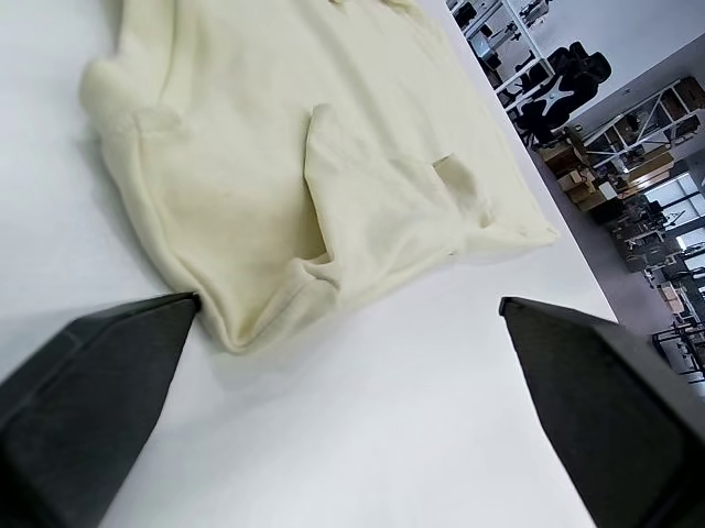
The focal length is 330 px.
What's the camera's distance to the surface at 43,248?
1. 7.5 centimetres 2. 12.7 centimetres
1
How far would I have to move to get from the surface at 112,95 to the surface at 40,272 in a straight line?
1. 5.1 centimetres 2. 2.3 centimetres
1
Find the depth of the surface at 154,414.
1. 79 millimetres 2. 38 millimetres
1
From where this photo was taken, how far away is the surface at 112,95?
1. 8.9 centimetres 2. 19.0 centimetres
1
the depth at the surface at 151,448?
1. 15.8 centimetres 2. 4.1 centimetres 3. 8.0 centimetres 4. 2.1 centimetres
3
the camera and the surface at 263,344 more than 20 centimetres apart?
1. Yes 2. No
2
